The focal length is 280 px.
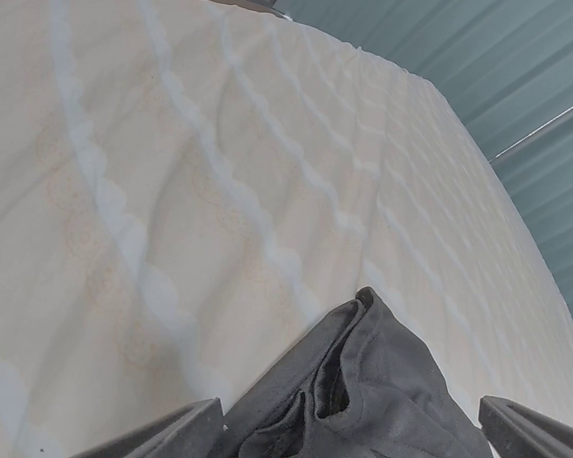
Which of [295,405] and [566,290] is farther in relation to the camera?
[566,290]

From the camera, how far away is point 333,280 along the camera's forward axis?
0.184 metres

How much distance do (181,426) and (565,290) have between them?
176.3 centimetres

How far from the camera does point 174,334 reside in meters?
0.119

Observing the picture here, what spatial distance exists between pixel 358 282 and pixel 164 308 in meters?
0.129

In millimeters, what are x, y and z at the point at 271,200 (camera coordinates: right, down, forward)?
(-11, -19, 196)

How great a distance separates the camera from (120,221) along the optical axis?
133 millimetres

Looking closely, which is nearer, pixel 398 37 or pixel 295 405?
pixel 295 405

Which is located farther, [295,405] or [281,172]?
[281,172]

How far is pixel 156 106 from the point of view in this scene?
0.183m

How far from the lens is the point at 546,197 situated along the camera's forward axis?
0.964 metres

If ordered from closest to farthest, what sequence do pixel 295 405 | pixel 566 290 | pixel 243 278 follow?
pixel 295 405, pixel 243 278, pixel 566 290

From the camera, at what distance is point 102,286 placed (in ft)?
0.370

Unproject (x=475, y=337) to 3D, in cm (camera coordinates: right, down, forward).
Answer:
(20.5, 11.7, 24.5)

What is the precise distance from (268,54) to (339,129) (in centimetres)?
11.5

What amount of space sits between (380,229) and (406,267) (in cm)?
4.3

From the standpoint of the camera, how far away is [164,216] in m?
0.147

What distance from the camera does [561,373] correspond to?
0.386 m

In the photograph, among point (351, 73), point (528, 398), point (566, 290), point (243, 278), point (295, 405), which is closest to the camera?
point (295, 405)

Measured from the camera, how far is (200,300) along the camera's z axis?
0.134m

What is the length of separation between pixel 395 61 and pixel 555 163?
972mm

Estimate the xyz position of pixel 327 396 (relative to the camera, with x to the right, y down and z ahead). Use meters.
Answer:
(0.018, 0.084, 0.124)

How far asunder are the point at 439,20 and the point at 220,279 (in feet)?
5.365
